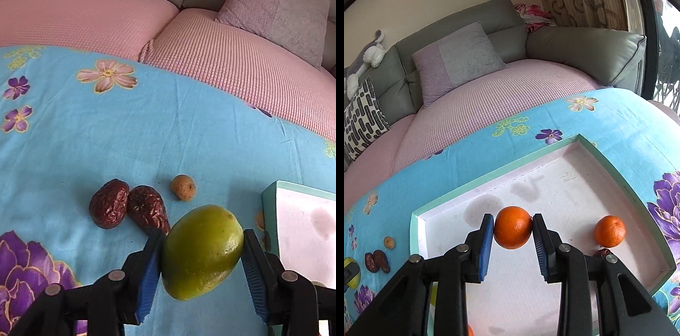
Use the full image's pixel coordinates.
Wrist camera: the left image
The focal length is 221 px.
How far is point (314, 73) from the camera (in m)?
0.584
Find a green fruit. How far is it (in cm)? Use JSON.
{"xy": [202, 251], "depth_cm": 9.4}
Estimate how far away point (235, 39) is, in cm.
49.6
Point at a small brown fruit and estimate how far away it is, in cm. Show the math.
Location: (183, 187)
Endpoints: (174, 178), (193, 197)
Apparent size = sqrt((193 - 174)^2 + (197 - 178)^2) = 27 px
Physical size: about 2.7 cm
Distance = focal length * physical size / apparent size = 221 * 2.7 / 27 = 22.1 cm
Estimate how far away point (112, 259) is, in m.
0.167
